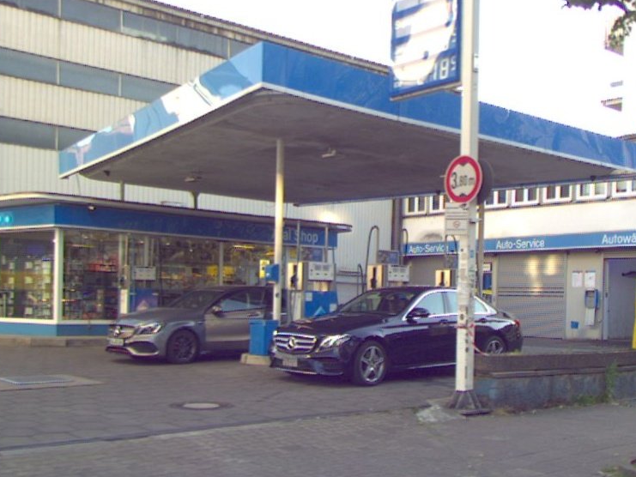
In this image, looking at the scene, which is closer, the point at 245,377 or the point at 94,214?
the point at 245,377

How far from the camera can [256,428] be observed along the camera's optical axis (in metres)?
8.54

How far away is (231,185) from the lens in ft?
74.7

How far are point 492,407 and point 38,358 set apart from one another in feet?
30.4

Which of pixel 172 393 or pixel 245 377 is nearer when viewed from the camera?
pixel 172 393

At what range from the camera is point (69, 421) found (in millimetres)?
8620

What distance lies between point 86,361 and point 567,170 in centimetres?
1124

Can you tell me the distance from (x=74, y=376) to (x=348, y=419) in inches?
213

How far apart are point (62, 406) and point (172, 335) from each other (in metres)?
5.56

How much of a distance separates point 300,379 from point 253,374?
0.88 m

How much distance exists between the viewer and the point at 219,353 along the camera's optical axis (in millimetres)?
17222

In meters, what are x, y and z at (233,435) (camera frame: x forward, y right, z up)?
(8.21, -0.82, -1.86)

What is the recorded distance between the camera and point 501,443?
8429 mm

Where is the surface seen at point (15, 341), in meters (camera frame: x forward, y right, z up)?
(19.46, -6.93, -2.29)

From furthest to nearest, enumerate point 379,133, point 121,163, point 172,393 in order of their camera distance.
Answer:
point 121,163 → point 379,133 → point 172,393

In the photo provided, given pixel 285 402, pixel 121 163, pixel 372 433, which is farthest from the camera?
pixel 121 163

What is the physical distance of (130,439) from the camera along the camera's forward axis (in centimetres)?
780

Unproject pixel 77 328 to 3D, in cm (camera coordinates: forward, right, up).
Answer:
(2055, -583, -210)

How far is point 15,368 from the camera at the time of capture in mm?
14195

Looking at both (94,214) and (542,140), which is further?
(94,214)

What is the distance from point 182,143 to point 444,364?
6.90 m

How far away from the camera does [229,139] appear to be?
16502mm

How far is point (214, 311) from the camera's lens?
52.1 ft
